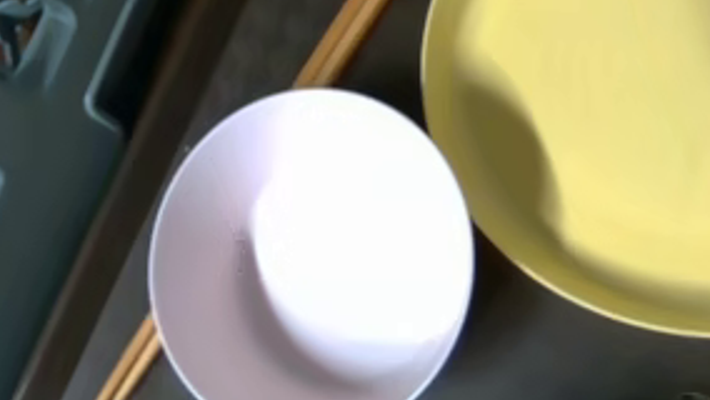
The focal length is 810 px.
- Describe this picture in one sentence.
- A white bowl sits over a pair of wooden chopsticks on a dark surface, next to a round yellow dish that is partly out of view.
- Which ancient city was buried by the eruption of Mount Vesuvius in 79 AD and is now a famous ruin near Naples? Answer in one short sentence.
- The city was Pompeii.
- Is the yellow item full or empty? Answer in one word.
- Empty
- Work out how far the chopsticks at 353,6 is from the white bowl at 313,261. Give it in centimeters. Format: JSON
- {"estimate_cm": 10.5}
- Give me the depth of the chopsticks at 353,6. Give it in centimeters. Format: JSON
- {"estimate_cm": 33.2}
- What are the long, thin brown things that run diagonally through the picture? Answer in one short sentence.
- They are a pair of chopsticks.
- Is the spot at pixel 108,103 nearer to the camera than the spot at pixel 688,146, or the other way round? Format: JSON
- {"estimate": "spot at pixel 688,146"}
